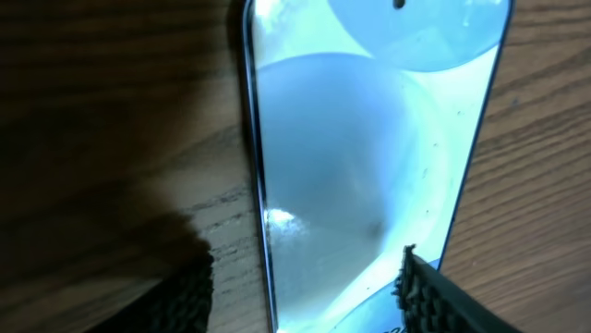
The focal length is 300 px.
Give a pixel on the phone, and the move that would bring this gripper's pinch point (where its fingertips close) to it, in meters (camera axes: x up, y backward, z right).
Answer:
(370,139), offset (0.042, 0.011, 0.022)

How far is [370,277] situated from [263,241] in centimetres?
4.6

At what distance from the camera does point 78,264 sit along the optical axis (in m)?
0.08

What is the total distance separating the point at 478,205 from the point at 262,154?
105 mm

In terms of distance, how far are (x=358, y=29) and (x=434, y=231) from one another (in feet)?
0.27

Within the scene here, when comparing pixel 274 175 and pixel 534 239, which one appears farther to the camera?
pixel 534 239

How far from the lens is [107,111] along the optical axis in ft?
0.21

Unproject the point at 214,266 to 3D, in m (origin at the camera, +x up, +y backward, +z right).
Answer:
(-0.032, -0.095, -0.026)

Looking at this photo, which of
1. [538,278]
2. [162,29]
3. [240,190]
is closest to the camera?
[162,29]

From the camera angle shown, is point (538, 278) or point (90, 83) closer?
point (90, 83)

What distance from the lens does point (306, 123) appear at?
7.6 cm

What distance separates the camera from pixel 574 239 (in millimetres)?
181

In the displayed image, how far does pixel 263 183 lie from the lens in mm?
83

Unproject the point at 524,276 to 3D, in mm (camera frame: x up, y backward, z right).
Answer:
(-66, -180, 139)

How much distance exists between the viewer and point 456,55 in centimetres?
8.1

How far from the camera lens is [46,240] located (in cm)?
7.3

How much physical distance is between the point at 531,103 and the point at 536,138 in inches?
0.76

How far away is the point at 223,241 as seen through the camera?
0.303 ft
